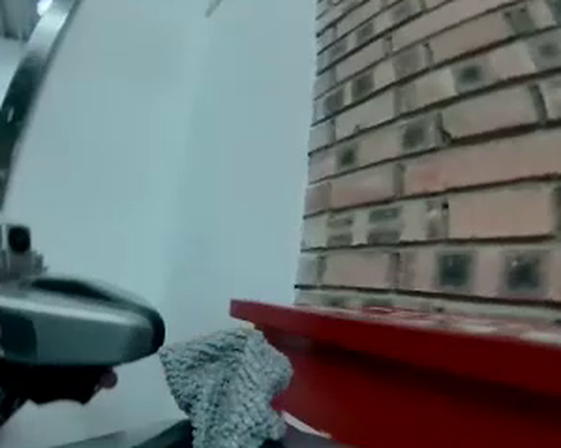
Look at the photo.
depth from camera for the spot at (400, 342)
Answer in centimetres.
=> 11.9 cm
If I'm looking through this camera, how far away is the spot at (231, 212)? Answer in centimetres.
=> 50.0 cm
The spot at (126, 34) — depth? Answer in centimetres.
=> 50.8 cm
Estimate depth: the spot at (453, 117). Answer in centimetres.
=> 34.1 cm
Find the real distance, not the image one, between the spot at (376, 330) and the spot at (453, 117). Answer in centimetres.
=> 32.7 cm
